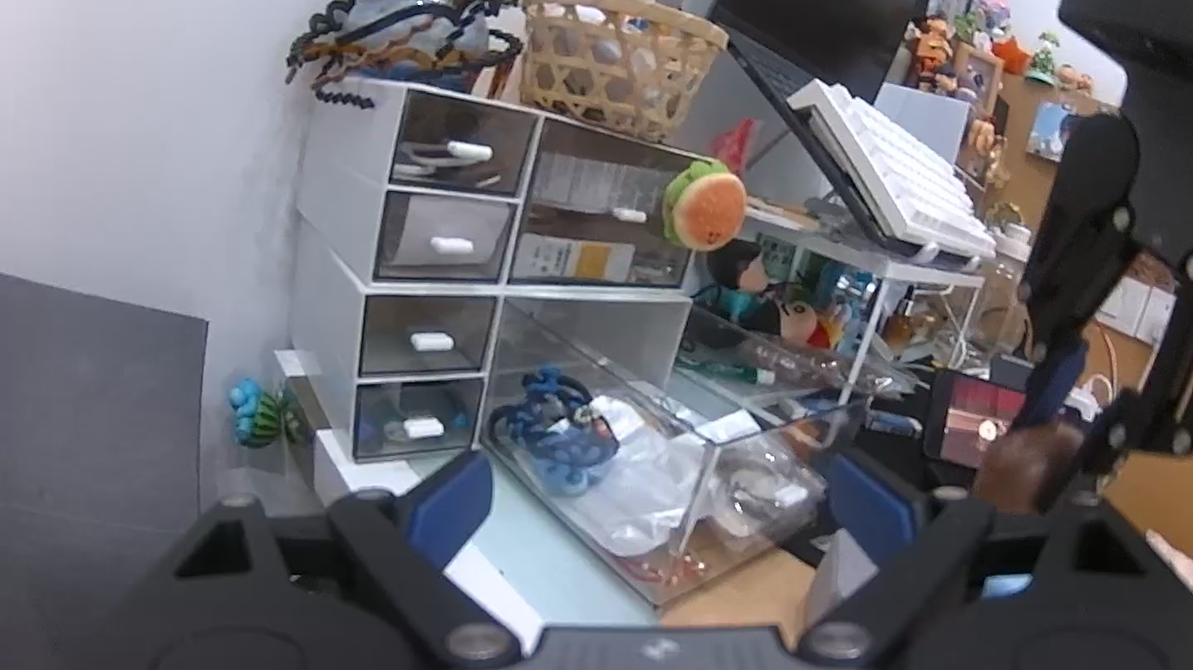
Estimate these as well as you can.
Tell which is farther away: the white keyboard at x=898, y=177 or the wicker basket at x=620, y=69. the white keyboard
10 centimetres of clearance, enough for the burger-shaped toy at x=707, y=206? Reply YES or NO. YES
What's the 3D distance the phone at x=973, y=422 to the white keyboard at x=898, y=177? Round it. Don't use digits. twenty centimetres
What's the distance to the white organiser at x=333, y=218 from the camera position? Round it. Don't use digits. twenty-eight centimetres
